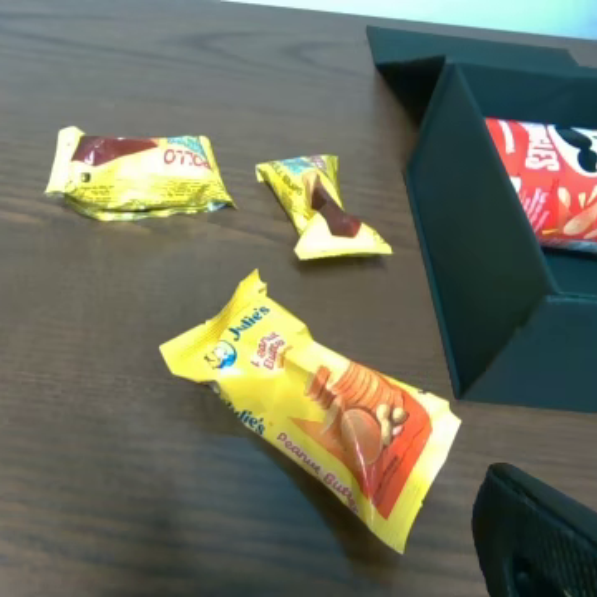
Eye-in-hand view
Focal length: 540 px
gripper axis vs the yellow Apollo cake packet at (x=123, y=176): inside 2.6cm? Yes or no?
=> No.
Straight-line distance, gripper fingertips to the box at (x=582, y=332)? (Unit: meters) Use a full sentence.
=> Right now, the box at (x=582, y=332) is 0.178m from the gripper tips.
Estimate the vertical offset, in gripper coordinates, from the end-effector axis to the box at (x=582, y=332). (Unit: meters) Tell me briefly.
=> It's 0.030m down.
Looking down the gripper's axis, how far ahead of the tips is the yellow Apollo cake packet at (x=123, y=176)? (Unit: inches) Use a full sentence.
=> To be level with the yellow Apollo cake packet at (x=123, y=176), the gripper must still advance 8.9in.
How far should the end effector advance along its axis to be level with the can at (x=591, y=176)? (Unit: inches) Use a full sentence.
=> The fingertips would draw even with the can at (x=591, y=176) after a forward move of 7.9in.
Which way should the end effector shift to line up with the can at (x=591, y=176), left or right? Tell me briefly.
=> Measured against the claw, the can at (x=591, y=176) lies right.
